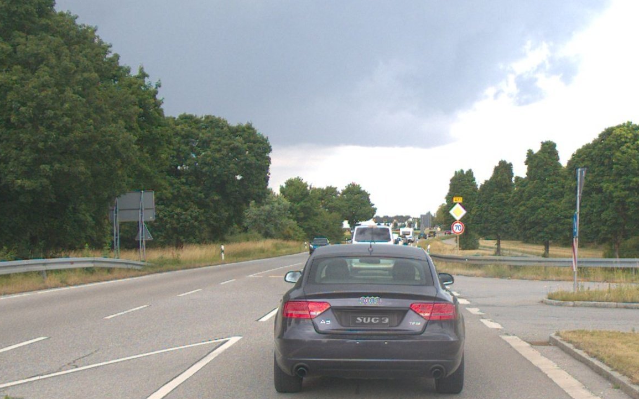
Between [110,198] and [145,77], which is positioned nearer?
[110,198]

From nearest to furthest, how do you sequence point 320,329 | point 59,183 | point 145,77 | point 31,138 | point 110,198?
1. point 320,329
2. point 31,138
3. point 59,183
4. point 110,198
5. point 145,77

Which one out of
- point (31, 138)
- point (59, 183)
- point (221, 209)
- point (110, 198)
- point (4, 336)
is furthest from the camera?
point (221, 209)

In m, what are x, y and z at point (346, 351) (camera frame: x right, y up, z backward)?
(0.23, -1.23, -7.55)

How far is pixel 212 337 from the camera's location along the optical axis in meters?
13.5

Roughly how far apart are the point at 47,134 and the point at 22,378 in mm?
23448

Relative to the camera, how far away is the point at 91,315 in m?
17.1

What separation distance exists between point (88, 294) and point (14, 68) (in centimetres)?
1371

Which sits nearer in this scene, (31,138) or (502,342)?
(502,342)

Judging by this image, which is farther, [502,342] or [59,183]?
[59,183]

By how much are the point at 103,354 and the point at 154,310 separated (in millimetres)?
6829

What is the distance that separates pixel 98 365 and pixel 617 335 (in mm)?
7226

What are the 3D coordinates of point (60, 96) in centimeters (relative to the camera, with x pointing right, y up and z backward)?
(-934, 353, -3346)

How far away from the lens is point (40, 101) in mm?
31929

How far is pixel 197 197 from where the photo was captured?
6600cm

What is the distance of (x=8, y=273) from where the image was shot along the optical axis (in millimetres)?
23886

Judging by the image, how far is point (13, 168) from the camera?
3236cm

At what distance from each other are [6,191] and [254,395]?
95.4 feet

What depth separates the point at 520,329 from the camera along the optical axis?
14.8 meters

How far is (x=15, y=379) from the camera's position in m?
9.69

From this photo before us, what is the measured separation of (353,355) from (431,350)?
67 cm

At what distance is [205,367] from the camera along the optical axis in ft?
33.9

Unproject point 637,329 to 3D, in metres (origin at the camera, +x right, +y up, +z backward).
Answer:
(5.26, -2.05, -14.40)
